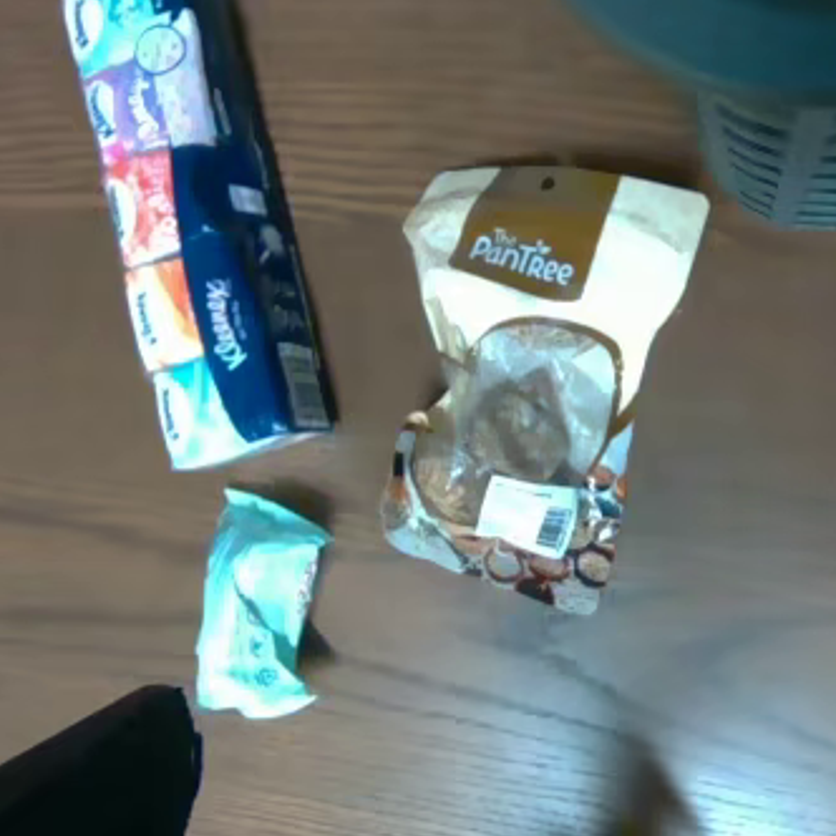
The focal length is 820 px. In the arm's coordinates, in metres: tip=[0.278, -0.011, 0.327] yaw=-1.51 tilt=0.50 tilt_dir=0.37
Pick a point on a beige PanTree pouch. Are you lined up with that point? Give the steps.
Beige PanTree pouch: pixel (555, 245)
Where the gripper would land: (647, 522)
Gap right in the image ≈ -0.042 m
Gap up in the image ≈ 0.134 m
Image right, in the arm's axes = (cos(yaw), sin(yaw)) = (cos(-1.51), sin(-1.51)) = (0.061, -0.998)
Image up, in the arm's axes = (-sin(yaw), cos(yaw)) = (0.998, 0.061)
Move = gap right · image right + gap up · image up = -0.042 · (0.061, -0.998) + 0.134 · (0.998, 0.061) = (0.131, 0.050) m
Target = tip + move = (0.278, -0.011) + (0.131, 0.050) = (0.409, 0.039) m
Length of the move = √(0.131² + 0.050²) = 0.140 m
Lined up (within 0.02 m)? 0.140 ≥ 0.02, so no
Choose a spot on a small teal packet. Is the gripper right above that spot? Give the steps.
Small teal packet: pixel (270, 542)
Where the gripper would land: (647, 522)
Gap right in the image ≈ -0.192 m
Gap up in the image ≈ -0.011 m
Image right, in the arm's axes = (cos(yaw), sin(yaw)) = (cos(-1.51), sin(-1.51)) = (0.061, -0.998)
Image up, in the arm's axes = (-sin(yaw), cos(yaw)) = (0.998, 0.061)
Move = gap right · image right + gap up · image up = -0.192 · (0.061, -0.998) + (-0.011) · (0.998, 0.061) = (-0.023, 0.191) m
Target = tip + move = (0.278, -0.011) + (-0.023, 0.191) = (0.255, 0.180) m
Length of the move = √((-0.023)² + 0.191²) = 0.192 m
Lined up (within 0.02 m)? 0.192 ≥ 0.02, so no
